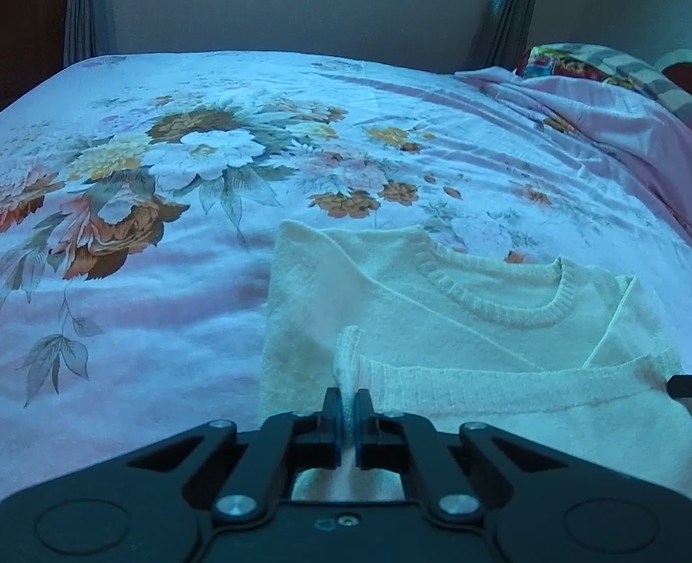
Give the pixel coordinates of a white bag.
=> I can't tell, because I don't see any white bag.
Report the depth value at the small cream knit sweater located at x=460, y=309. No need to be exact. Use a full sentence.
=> In camera coordinates, the small cream knit sweater located at x=460, y=309 has a depth of 26 centimetres.
